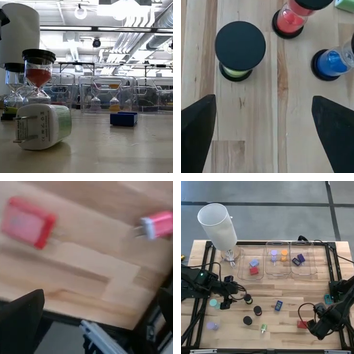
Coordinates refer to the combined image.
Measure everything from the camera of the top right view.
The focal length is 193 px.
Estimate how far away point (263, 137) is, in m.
0.259
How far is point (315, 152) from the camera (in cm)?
26.1
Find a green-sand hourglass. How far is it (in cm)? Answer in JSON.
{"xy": [240, 50], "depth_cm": 17.3}
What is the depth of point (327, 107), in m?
0.089
